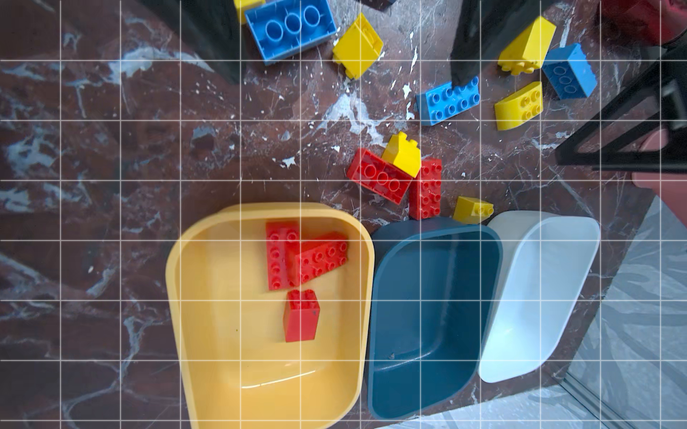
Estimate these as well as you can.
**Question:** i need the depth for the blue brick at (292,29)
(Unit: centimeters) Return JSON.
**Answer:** {"answer_cm": 19.5}

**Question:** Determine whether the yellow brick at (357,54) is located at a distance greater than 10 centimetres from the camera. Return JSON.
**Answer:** {"answer": true}

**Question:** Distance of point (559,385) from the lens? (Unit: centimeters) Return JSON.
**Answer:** {"answer_cm": 61.8}

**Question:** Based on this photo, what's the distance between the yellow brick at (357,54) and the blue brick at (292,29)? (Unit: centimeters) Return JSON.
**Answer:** {"answer_cm": 5.5}

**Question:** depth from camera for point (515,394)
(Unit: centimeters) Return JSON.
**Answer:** {"answer_cm": 54.4}

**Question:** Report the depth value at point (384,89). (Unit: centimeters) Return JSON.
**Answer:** {"answer_cm": 24.9}

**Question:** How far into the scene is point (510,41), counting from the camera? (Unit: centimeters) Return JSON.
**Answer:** {"answer_cm": 7.0}

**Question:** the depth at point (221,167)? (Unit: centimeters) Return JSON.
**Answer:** {"answer_cm": 22.3}

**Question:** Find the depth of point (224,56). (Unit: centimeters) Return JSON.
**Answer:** {"answer_cm": 7.8}

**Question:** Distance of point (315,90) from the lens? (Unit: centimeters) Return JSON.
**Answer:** {"answer_cm": 22.9}

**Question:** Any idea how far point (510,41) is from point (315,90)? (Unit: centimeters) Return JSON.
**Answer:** {"answer_cm": 18.9}

